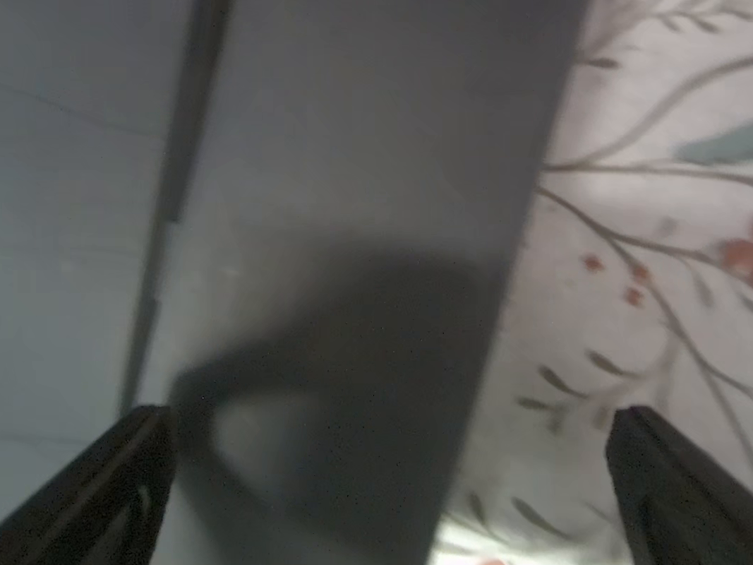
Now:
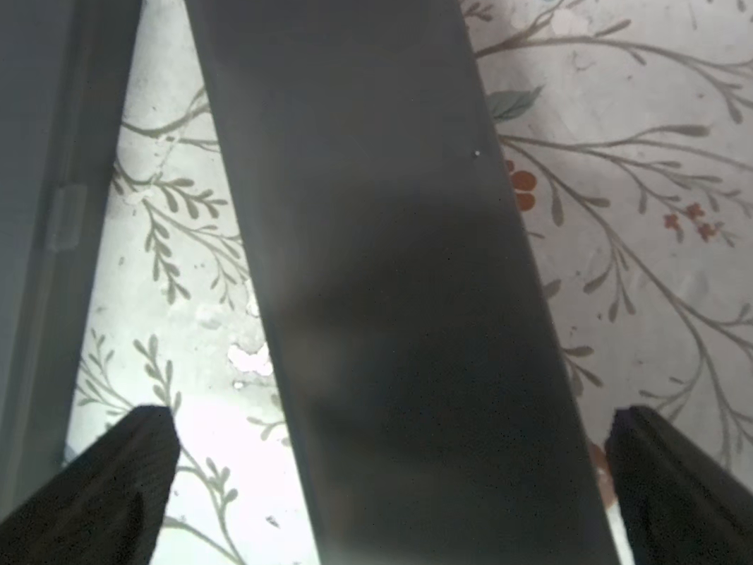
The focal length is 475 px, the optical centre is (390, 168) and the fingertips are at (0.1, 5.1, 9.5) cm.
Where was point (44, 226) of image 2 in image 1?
[154, 270]
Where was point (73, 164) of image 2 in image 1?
[180, 192]
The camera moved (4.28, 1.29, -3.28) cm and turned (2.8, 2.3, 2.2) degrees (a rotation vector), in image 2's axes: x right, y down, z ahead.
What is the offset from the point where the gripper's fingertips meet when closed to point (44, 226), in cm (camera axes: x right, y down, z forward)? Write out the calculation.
In image 1: (154, 270)
Lens distortion: small
Corrected for the turn = (154, 270) rotated by (-2.8, -2.3, -2.2) degrees = (131, 307)
Parallax in x = 131 - 44 = 87 px
Pixels from centre = 131 - 390 = -259 px
Depth = (focal length * move right - pixels from centre * move ahead) / parallax = (475 * 4.28 - (-259) * (-3.28)) / 87 = (2033 - 849.52) / 87 = 1183.48 / 87 = 13.6 cm
Right of the camera ≈ -9.9 cm
Down from the camera ≈ 1.5 cm
From the fingertips = (right, down, depth) - fingertips = (-9.9, 1.5, 13.6) - (0.1, 5.1, 9.5) = (-10.0, -3.6, 4.1) cm
Is that point where the fingertips would close? no
